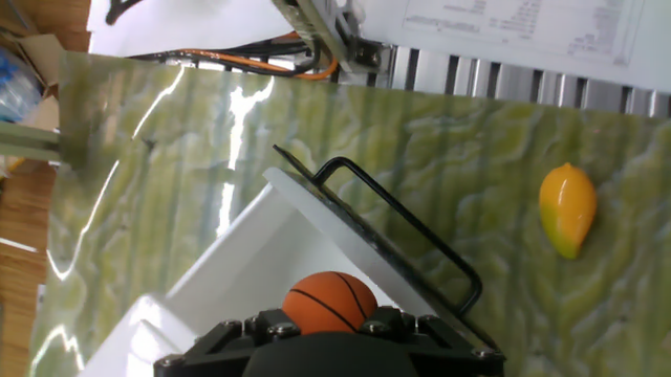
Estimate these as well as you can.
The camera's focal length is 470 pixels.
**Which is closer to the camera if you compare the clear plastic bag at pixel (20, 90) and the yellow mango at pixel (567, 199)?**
The yellow mango is closest.

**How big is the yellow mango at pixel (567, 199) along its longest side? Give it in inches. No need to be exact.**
My estimate is 3 in.

